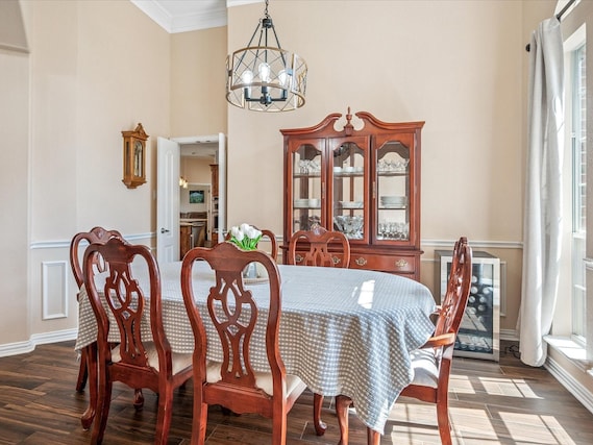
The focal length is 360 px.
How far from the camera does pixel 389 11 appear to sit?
3.57 m

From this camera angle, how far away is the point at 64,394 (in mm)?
2335

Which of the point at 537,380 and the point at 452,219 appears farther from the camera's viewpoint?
the point at 452,219

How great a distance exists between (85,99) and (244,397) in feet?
11.0

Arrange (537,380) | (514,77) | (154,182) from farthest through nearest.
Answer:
(154,182) > (514,77) > (537,380)

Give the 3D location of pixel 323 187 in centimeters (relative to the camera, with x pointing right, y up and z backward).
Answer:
(25, 33, -334)

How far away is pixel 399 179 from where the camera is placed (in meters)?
3.20

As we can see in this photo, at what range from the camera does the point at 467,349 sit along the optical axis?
306 centimetres

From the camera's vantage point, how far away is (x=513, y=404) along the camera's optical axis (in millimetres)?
2269

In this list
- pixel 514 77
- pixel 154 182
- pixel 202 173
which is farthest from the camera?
pixel 202 173

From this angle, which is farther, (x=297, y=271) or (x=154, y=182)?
(x=154, y=182)

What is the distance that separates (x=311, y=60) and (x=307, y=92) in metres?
0.33

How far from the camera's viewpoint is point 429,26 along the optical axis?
11.4 feet

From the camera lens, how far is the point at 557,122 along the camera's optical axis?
2.62m

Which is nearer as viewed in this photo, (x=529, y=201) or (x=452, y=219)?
(x=529, y=201)

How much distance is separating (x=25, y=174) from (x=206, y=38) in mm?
2641

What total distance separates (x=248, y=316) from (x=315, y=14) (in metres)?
3.42

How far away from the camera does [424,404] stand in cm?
229

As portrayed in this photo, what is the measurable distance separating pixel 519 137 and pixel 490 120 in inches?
11.7

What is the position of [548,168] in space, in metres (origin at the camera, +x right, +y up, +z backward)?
(1.89, 0.41, -2.70)

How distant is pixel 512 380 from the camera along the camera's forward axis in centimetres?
260

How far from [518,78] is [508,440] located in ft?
9.81

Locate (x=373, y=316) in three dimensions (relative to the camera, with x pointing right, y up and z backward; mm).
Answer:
(315, -384, -1467)
